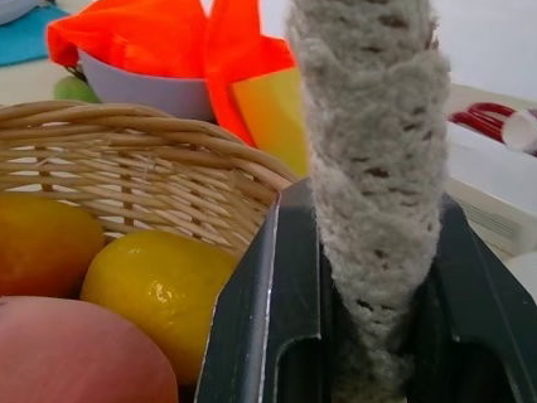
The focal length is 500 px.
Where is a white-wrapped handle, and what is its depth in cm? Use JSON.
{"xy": [366, 122], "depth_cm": 5.6}
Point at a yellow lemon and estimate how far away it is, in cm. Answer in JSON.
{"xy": [153, 286], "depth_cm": 18.0}
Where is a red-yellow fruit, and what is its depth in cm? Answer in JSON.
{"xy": [8, 243], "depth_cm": 19.1}
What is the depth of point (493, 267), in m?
0.06
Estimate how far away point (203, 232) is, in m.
0.21
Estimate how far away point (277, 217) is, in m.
0.07
